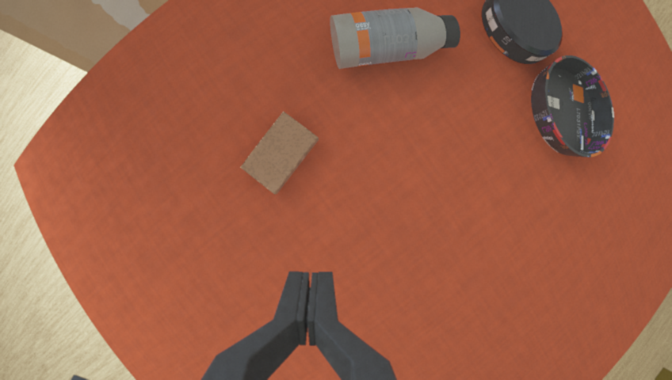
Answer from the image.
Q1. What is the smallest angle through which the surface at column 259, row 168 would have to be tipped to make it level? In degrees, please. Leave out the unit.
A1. 0

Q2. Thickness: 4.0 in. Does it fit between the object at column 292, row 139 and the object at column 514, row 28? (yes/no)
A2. Yes

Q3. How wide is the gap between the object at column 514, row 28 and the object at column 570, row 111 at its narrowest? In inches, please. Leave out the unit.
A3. 0.3

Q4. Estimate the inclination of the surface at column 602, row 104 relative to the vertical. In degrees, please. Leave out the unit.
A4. 7

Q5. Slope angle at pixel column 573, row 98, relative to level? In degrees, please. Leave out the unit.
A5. 0

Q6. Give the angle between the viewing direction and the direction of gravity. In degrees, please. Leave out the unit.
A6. 2

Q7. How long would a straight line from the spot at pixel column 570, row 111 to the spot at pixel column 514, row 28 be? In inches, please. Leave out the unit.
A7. 4.4

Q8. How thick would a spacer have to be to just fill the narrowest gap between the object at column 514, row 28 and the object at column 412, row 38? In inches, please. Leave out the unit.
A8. 1.9

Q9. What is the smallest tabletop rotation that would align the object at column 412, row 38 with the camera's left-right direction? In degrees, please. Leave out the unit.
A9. 11

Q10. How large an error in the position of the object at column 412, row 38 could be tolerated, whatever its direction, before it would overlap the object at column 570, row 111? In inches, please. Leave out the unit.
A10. 3.7

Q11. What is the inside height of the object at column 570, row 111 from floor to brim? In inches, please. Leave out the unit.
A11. 1.1

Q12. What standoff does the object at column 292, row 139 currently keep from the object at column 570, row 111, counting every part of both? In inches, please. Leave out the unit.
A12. 8.3

